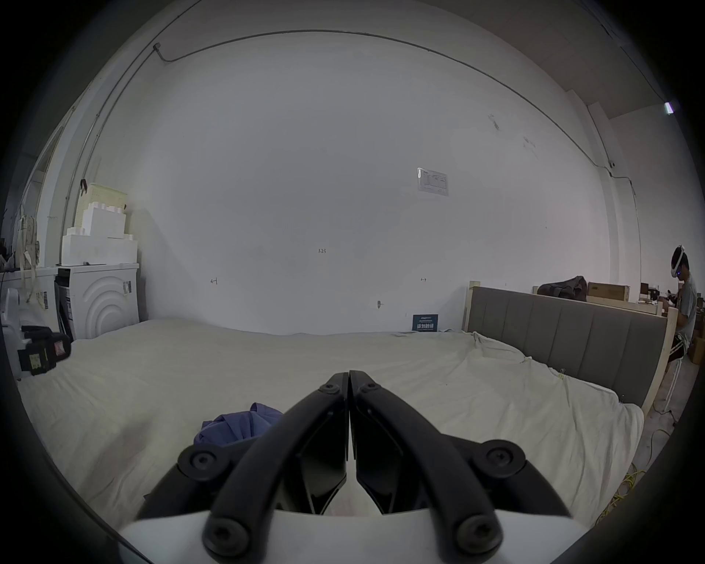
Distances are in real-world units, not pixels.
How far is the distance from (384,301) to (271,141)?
3.972 feet

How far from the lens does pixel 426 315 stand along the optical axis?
49.20 inches

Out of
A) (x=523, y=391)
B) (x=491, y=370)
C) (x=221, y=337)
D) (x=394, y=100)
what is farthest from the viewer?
(x=394, y=100)

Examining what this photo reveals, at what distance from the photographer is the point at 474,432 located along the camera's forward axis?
36.4 centimetres

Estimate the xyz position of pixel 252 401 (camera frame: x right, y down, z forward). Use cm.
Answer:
(-26.8, 31.7, 45.7)

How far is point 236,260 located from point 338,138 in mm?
962

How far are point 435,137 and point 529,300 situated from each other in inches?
47.78

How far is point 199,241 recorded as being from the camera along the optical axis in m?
1.031

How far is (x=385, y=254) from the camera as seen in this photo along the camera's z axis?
46.78 inches

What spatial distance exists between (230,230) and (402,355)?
113.1cm

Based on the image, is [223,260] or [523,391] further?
[223,260]

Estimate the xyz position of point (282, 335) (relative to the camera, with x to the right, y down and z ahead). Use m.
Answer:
(-0.402, 0.301, 1.135)

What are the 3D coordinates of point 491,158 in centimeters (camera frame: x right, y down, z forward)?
(111.8, -100.2, 124.7)

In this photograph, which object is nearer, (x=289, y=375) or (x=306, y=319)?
(x=289, y=375)

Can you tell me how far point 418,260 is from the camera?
1218 mm

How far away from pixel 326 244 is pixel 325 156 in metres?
0.543

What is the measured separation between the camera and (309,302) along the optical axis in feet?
3.762

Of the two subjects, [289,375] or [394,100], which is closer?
[289,375]

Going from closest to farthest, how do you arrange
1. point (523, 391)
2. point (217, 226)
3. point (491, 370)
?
point (523, 391) < point (491, 370) < point (217, 226)

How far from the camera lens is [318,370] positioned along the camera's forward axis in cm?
68.6

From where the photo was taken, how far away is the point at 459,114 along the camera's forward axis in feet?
3.887

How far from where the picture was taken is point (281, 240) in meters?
1.103

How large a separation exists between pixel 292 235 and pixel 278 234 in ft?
0.273
